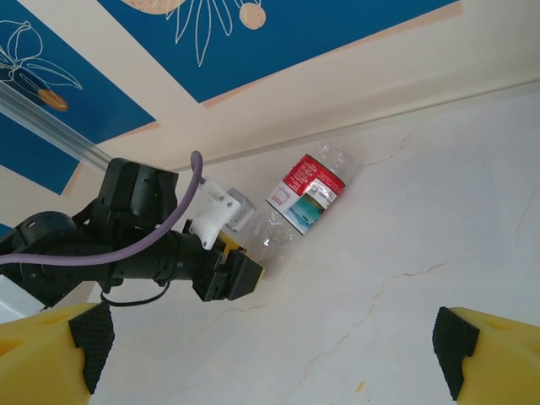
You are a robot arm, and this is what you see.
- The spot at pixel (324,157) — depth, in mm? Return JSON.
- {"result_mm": 525}
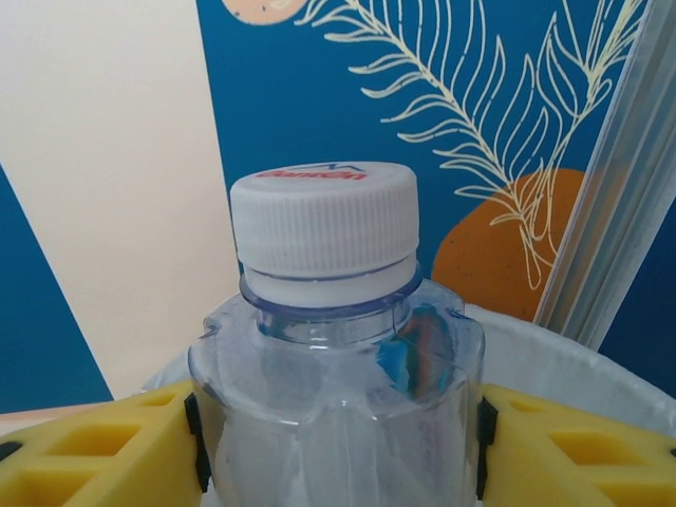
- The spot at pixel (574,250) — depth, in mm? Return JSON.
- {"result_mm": 324}
